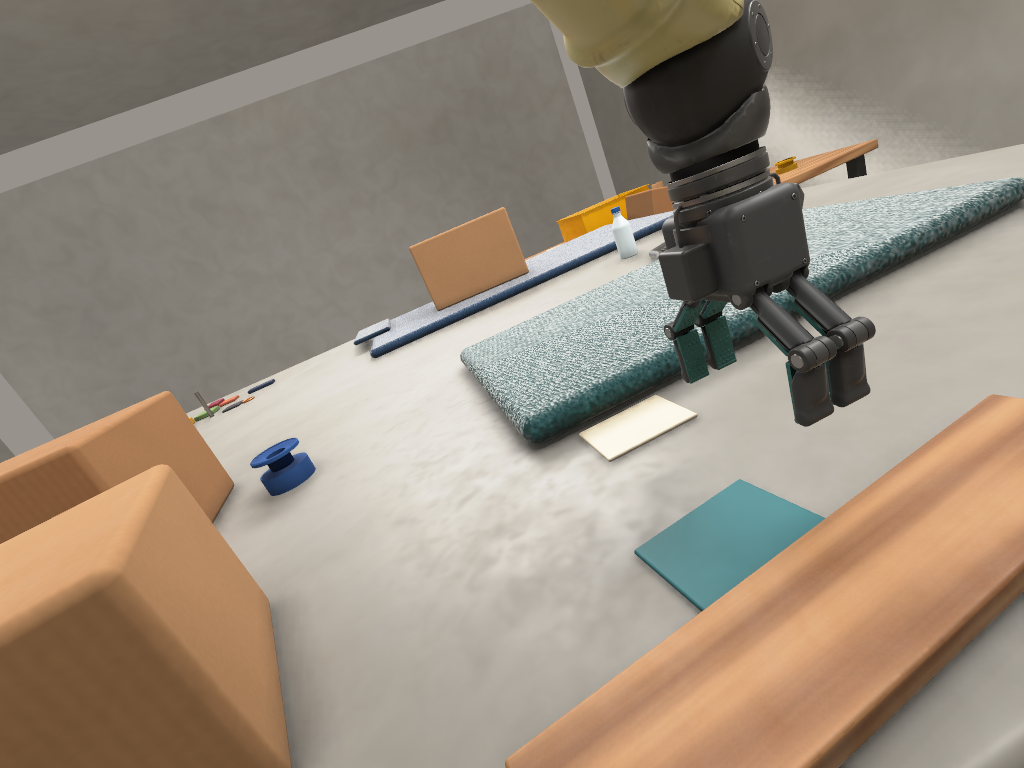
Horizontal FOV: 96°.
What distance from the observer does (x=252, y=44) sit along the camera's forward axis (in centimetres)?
581.7

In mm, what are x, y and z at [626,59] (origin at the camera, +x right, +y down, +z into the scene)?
(62, -177, 251)

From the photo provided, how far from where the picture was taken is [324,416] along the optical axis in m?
1.263

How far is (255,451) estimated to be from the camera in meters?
1.206

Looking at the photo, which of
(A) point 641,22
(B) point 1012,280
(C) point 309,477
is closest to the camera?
(A) point 641,22

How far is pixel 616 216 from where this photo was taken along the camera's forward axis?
1637 millimetres

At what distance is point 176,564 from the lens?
334mm

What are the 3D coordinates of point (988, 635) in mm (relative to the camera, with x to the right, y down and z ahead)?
(249, 131, 240)

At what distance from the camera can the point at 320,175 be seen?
7.785 m

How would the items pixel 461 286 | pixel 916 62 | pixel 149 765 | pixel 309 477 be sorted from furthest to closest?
1. pixel 916 62
2. pixel 461 286
3. pixel 309 477
4. pixel 149 765

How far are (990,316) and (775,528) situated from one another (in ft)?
1.285

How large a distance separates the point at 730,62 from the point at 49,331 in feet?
33.866

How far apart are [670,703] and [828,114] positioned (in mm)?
5134

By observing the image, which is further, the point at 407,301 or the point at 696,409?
the point at 407,301

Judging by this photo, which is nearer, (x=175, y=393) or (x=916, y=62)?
(x=916, y=62)

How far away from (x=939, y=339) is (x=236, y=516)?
1.046m

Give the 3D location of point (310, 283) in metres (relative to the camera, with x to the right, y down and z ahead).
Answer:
(-3.552, -1.772, 8.128)

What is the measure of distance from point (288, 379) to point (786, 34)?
4.855 m

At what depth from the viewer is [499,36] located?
26.188 feet

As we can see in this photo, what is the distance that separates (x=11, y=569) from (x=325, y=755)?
25.1cm

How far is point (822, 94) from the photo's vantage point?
3.895 metres

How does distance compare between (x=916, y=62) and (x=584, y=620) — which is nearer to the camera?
(x=584, y=620)

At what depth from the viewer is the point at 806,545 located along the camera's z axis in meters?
0.306
